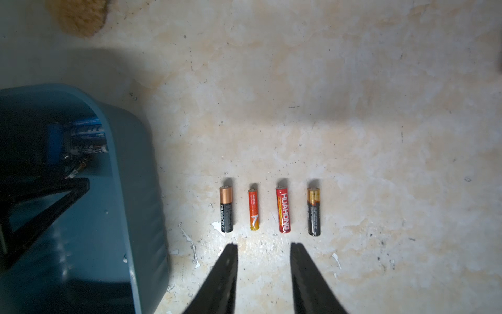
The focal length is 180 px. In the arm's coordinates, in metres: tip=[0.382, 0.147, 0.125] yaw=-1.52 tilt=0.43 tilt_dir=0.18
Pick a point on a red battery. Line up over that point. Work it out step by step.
Red battery: at (281, 190)
Going straight down, the gripper lands at: (265, 197)
Gap right in the picture ≈ 0.018 m
Gap up in the picture ≈ 0.010 m
Picture right, in the arm's axes = (cos(yaw), sin(yaw)) = (cos(-1.52), sin(-1.52)) = (0.051, -0.999)
Picture up, in the arm's axes = (-sin(yaw), cos(yaw)) = (0.999, 0.051)
Move = gap right × picture right + gap up × picture up = 0.018 × (0.051, -0.999) + 0.010 × (0.999, 0.051) = (0.011, -0.017) m
New position = tip + move = (0.382, 0.147) + (0.011, -0.017) = (0.393, 0.130) m
Distance to move = √(0.011² + (-0.017)²) = 0.02025 m
Lined up before moving (within 0.02 m)? 0.02025 ≥ 0.02, so no
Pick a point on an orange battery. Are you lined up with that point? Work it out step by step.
Orange battery: at (253, 193)
Going straight down, the gripper lands at: (265, 197)
Gap right in the picture ≈ -0.014 m
Gap up in the picture ≈ 0.006 m
Picture right, in the arm's axes = (cos(yaw), sin(yaw)) = (cos(-1.52), sin(-1.52)) = (0.051, -0.999)
Picture up, in the arm's axes = (-sin(yaw), cos(yaw)) = (0.999, 0.051)
Move = gap right × picture right + gap up × picture up = -0.014 × (0.051, -0.999) + 0.006 × (0.999, 0.051) = (0.005, 0.014) m
New position = tip + move = (0.382, 0.147) + (0.005, 0.014) = (0.387, 0.161) m
Distance to move = √(0.005² + 0.014²) = 0.015 m
Lined up (within 0.02 m)? 0.015 < 0.02, so yes
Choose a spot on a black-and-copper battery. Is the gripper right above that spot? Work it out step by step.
Black-and-copper battery: at (312, 191)
Going straight down, the gripper lands at: (265, 197)
Gap right in the picture ≈ 0.052 m
Gap up in the picture ≈ 0.009 m
Picture right, in the arm's axes = (cos(yaw), sin(yaw)) = (cos(-1.52), sin(-1.52)) = (0.051, -0.999)
Picture up, in the arm's axes = (-sin(yaw), cos(yaw)) = (0.999, 0.051)
Move = gap right × picture right + gap up × picture up = 0.052 × (0.051, -0.999) + 0.009 × (0.999, 0.051) = (0.012, -0.051) m
New position = tip + move = (0.382, 0.147) + (0.012, -0.051) = (0.394, 0.096) m
Distance to move = √(0.012² + (-0.051)²) = 0.052 m
Lined up (within 0.02 m)? 0.052 ≥ 0.02, so no
